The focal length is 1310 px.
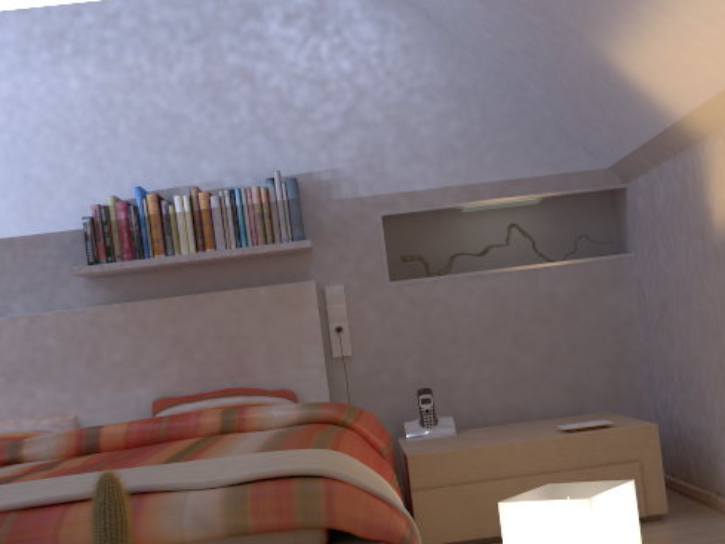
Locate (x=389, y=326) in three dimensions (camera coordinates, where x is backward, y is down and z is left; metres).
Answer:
(-5.33, 0.22, -0.11)

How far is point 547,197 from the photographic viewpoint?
5.57 metres

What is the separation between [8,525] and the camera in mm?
2419

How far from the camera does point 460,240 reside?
18.6 ft

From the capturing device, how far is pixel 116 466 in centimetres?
323

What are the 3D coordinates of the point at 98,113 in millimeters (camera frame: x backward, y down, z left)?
(-5366, -629, 1049)

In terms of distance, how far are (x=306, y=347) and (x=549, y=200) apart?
127 cm

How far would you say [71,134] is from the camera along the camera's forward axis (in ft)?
17.6

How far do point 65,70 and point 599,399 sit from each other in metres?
2.52

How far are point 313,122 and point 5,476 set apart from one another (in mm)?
2329

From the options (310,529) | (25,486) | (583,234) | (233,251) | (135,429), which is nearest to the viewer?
(310,529)

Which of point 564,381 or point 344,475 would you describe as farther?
point 564,381

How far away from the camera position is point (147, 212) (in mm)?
5148

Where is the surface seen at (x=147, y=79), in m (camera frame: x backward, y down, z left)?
(-5.37, -0.77, 0.86)

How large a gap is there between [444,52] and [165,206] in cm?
129

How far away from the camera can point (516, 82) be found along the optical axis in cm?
527

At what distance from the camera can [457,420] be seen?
17.4 feet

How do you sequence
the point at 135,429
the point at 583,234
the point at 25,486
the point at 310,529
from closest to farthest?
the point at 310,529 < the point at 25,486 < the point at 135,429 < the point at 583,234

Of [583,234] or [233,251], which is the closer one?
[233,251]

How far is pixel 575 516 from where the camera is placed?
2802 millimetres

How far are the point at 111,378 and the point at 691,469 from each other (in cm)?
226

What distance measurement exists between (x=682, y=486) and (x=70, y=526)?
3.06 m

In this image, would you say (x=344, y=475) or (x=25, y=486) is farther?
(x=25, y=486)
